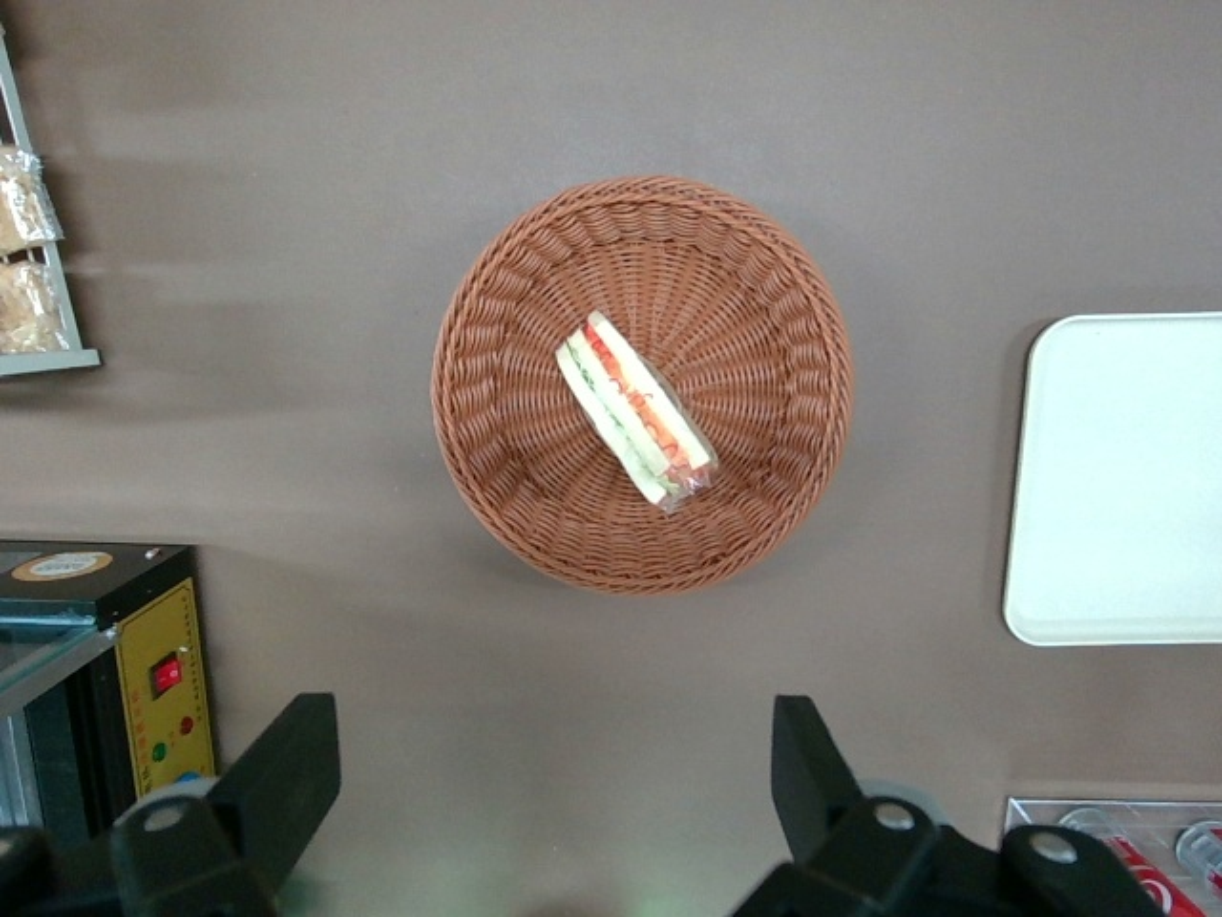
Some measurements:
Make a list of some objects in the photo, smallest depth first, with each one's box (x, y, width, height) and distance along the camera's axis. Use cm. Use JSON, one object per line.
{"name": "plastic-wrapped bread", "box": [556, 311, 162, 201], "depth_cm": 48.2}
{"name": "black and yellow machine", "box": [0, 541, 218, 303], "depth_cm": 49.9}
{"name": "plastic-wrapped bread", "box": [0, 262, 69, 91], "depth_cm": 52.3}
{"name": "brown wicker basket", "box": [432, 178, 420, 416], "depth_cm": 54.5}
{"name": "white tray", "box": [1004, 313, 218, 333], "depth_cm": 58.5}

